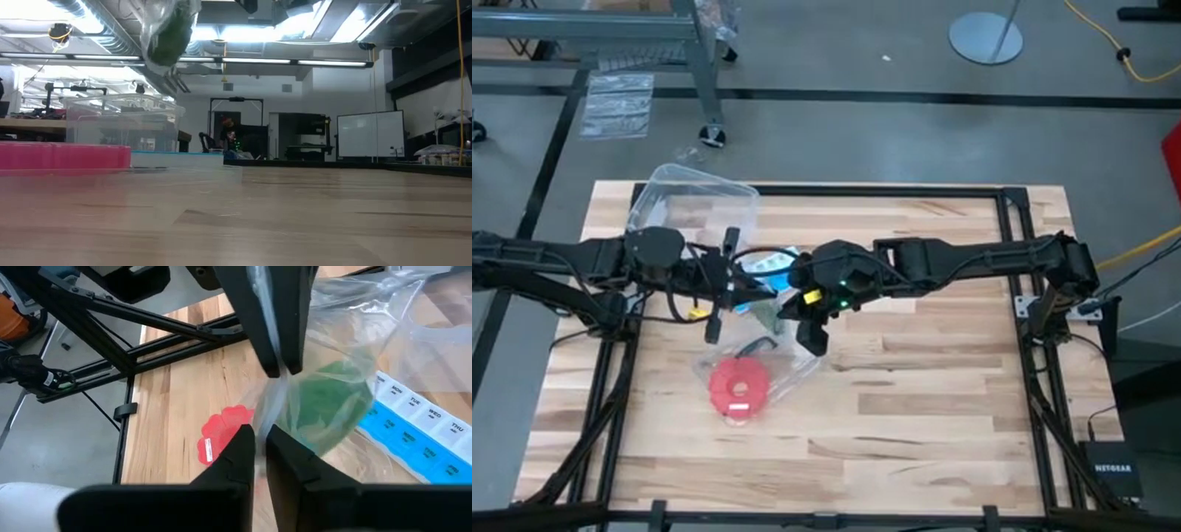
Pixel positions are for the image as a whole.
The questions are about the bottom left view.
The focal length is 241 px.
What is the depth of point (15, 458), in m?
1.777
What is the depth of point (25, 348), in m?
2.636
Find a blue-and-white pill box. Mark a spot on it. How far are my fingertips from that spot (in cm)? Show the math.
Where the fingertips would meet: pixel (257, 439), depth ≈ 10.9 cm
Blue-and-white pill box: pixel (413, 428), depth ≈ 30.7 cm
Ahead = object depth − fingertip depth = 30.7 − 10.9 = 19.8 cm
Right of the fingertips ≈ 22.1 cm
Down from the fingertips ≈ 2.1 cm
Distance = √(ahead² + right² + down²) = √(19.8² + 22.1² + 2.1²) = 29.7 cm
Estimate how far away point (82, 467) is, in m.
1.531
